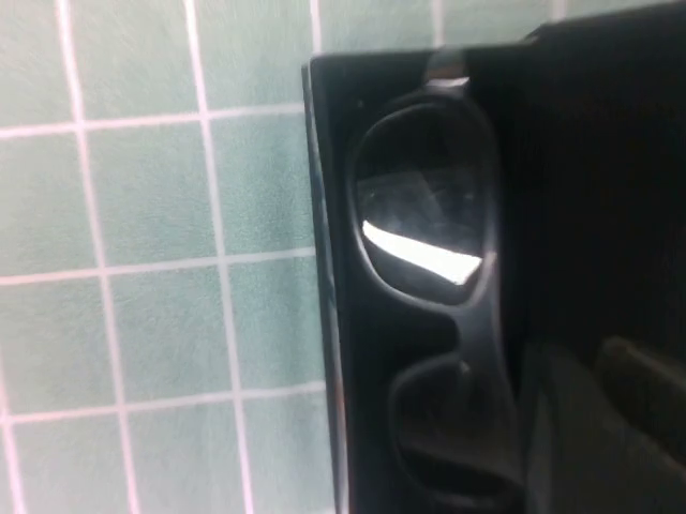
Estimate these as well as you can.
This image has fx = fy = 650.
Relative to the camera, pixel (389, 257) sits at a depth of 7.4 in.
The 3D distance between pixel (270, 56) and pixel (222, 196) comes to 1.9 in.
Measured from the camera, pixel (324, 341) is 8.9 in away.
